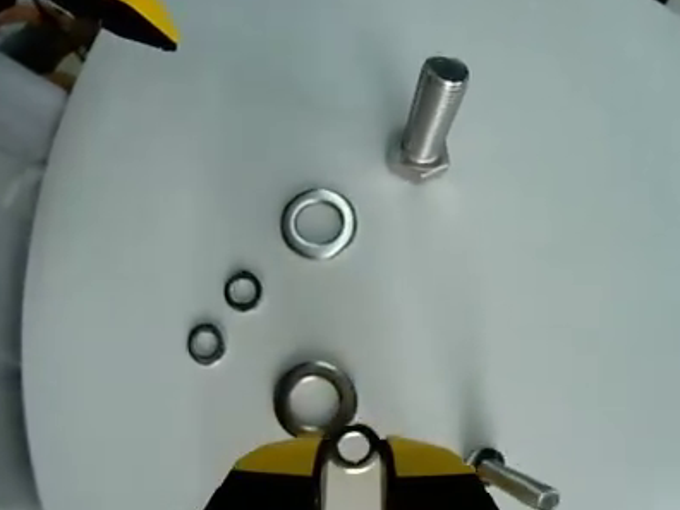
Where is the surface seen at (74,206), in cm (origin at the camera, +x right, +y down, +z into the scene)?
(-15.7, -3.2, 17.4)

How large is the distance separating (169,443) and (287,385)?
2.49 inches

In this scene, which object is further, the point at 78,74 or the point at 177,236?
the point at 78,74

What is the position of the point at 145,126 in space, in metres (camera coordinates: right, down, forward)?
(-0.118, -0.081, 0.191)

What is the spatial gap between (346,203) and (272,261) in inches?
1.73

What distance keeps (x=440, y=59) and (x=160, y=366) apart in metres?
0.175

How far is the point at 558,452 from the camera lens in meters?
0.133

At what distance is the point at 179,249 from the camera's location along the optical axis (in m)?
0.165

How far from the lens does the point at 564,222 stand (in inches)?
6.79

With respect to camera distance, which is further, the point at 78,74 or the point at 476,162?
the point at 78,74

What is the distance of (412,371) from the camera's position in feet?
0.484

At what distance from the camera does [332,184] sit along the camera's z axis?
17.6cm

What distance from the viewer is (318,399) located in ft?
0.469

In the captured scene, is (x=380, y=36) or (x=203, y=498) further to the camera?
(x=380, y=36)

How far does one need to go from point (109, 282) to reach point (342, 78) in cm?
17.3

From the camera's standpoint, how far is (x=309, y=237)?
16.7cm

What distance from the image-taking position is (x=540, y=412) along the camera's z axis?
0.459 ft

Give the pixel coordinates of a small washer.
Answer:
(356, 449)
